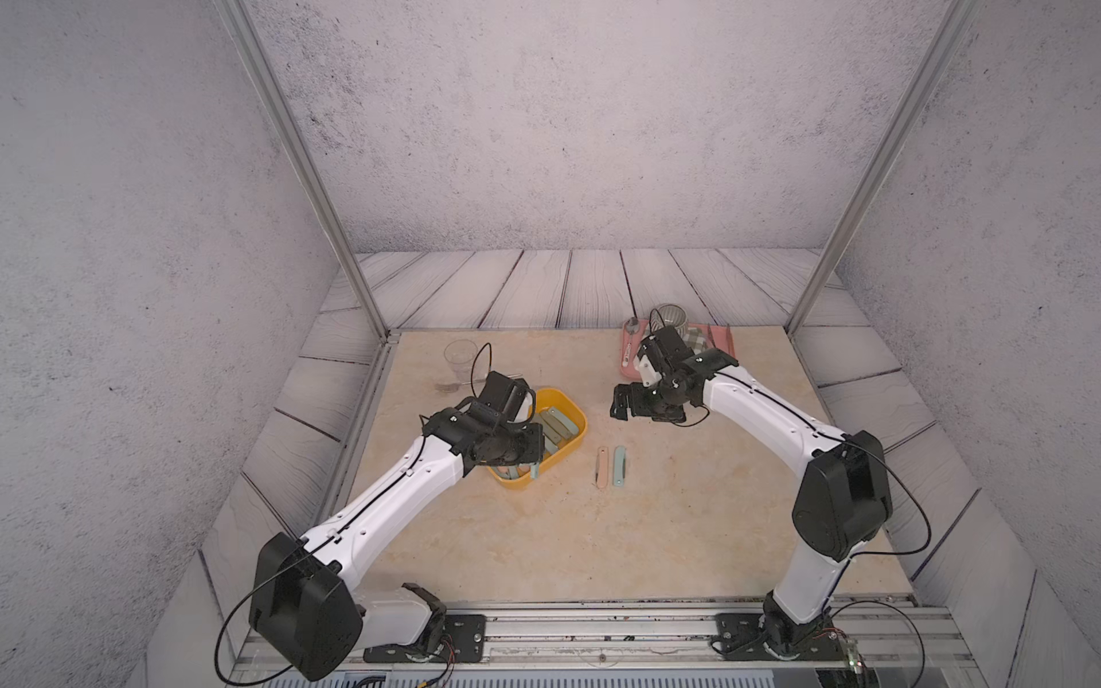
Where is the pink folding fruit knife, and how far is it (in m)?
(601, 471), 0.951 m
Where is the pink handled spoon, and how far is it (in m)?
(632, 324), 1.231 m
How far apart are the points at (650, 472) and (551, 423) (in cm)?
25.1
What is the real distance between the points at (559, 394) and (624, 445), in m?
0.19
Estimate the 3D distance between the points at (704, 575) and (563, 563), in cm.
26.6
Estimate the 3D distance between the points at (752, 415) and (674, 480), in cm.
42.8
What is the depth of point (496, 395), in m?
0.62
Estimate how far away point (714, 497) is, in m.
0.92
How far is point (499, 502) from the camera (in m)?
0.91
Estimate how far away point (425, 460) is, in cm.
51.7
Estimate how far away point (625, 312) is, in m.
1.23
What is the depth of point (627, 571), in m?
0.82
